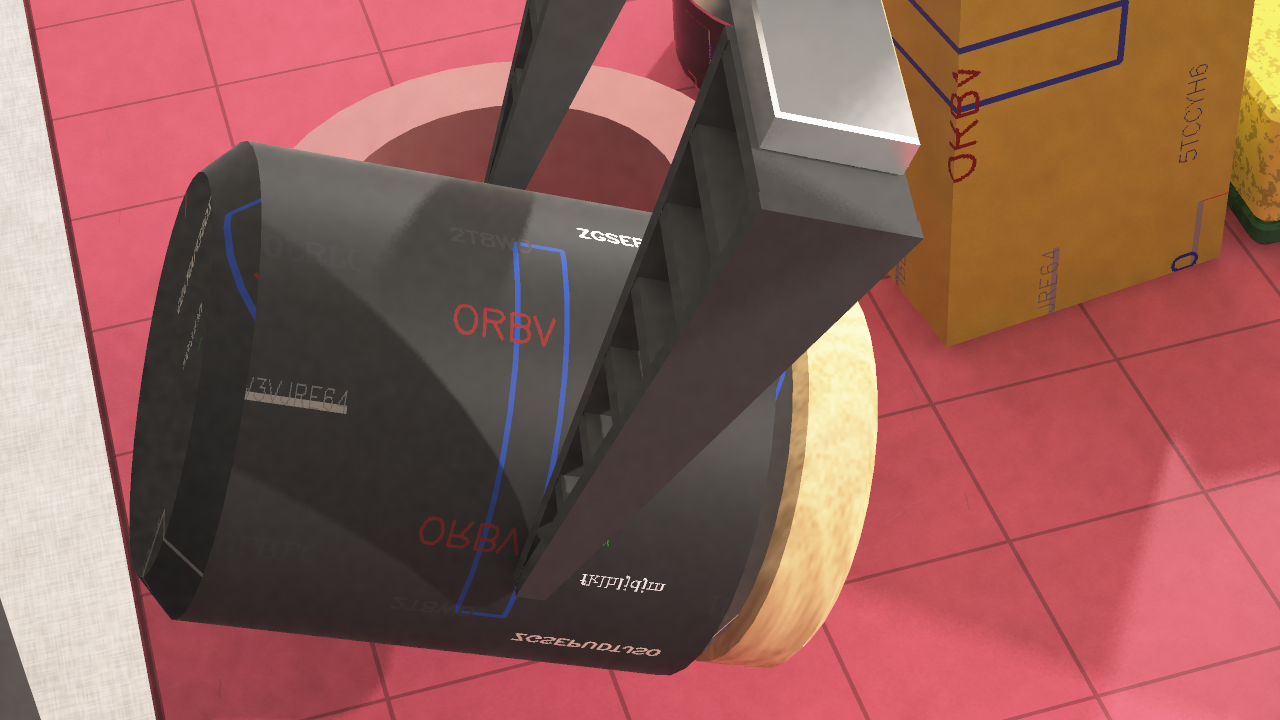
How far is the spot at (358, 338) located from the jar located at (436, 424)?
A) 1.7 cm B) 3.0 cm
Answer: A)
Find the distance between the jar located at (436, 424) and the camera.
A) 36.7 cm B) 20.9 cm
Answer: A)
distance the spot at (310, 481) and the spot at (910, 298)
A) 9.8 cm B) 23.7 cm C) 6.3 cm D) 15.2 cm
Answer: B)
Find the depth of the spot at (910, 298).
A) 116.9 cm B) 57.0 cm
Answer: B)
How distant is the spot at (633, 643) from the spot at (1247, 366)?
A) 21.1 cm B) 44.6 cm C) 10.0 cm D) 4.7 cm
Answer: A)
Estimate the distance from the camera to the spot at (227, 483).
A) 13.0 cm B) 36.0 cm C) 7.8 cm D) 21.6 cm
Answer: B)
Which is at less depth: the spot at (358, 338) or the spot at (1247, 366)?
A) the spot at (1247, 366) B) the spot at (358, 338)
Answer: B)
